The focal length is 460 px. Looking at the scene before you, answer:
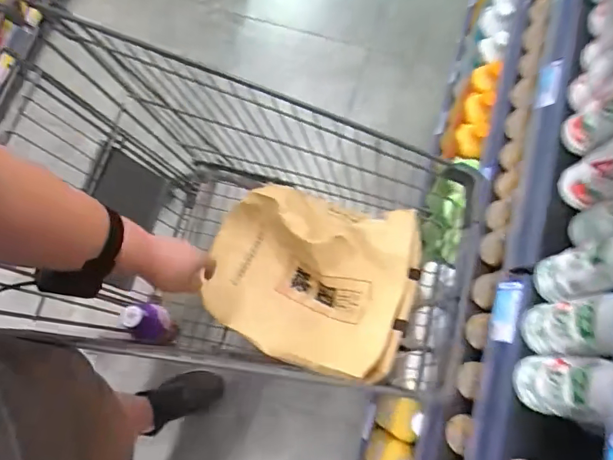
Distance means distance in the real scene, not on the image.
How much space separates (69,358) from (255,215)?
1.492 ft

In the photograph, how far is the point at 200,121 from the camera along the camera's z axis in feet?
2.730

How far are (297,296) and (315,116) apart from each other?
0.356 metres

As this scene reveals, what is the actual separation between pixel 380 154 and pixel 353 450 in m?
0.804

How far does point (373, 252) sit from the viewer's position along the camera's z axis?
826 mm

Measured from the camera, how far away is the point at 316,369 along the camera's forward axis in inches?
29.30

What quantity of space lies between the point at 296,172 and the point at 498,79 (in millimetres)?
494

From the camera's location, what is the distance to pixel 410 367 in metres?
0.838

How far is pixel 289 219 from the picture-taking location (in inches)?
33.39

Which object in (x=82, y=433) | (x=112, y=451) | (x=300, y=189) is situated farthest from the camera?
(x=300, y=189)

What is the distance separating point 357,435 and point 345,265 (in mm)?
548

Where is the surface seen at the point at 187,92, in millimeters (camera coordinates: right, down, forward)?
(-195, -225, 748)

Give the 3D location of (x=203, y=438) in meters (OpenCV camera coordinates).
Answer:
(-0.285, 0.575, 1.256)

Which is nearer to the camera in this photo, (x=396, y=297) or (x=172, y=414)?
(x=396, y=297)

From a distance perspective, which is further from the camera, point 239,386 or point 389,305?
point 239,386

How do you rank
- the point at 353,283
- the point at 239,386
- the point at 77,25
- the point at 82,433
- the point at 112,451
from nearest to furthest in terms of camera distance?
the point at 82,433
the point at 112,451
the point at 77,25
the point at 353,283
the point at 239,386

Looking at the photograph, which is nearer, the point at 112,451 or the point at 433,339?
the point at 112,451

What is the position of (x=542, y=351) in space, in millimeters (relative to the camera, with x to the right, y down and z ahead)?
(284, 146, 547)

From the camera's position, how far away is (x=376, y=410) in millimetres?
1140

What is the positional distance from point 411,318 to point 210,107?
526mm

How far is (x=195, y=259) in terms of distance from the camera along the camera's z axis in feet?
2.123

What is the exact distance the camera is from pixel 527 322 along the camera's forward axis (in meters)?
0.566

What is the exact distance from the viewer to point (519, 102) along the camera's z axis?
902mm
